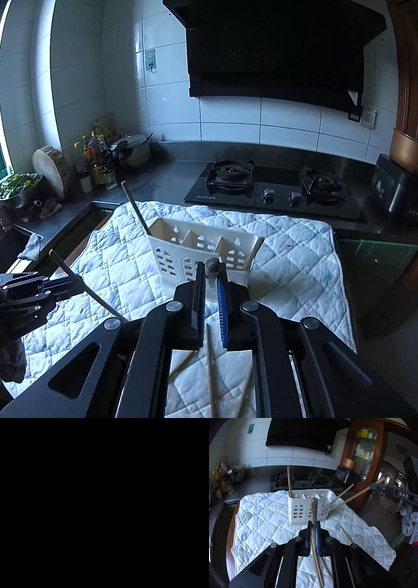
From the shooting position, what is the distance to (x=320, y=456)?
107.0 cm

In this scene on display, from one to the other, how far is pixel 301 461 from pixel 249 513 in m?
0.937

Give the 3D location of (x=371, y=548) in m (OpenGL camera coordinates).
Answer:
(0.286, -0.232, -0.284)

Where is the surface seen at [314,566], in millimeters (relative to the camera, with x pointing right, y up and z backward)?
(0, -215, -210)

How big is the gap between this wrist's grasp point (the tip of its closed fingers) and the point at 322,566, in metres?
0.203

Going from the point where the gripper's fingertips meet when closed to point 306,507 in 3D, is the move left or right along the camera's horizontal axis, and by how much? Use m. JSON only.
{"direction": "left", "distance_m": 0.030}

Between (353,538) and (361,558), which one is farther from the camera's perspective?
(353,538)

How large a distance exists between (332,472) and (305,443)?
27.44 inches

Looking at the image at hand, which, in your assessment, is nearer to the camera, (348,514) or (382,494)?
(348,514)

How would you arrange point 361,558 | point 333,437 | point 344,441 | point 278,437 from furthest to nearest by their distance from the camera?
point 344,441, point 333,437, point 278,437, point 361,558

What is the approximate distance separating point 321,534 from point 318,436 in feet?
3.698

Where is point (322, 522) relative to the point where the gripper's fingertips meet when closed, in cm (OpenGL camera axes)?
(4.0, -6.4, -26.9)

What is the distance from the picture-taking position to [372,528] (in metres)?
0.388

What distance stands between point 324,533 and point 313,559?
21.2cm

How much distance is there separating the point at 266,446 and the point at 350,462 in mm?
1077

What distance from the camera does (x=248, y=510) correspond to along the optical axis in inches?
13.08

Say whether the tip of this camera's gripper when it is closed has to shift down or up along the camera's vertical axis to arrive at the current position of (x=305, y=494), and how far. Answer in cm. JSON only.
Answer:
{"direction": "up", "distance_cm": 6.9}

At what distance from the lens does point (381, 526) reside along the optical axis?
65.99 inches

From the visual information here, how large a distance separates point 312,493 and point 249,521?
333 millimetres

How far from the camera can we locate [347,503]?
1097 mm

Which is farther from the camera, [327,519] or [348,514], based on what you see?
[348,514]

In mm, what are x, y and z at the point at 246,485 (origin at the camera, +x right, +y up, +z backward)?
(-665, 165, -567)

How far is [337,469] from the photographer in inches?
41.29

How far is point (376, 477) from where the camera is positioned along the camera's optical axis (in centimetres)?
90.0

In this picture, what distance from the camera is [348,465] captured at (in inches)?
35.97

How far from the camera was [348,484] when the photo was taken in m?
0.994

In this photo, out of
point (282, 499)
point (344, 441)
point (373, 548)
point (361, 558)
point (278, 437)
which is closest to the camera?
point (361, 558)
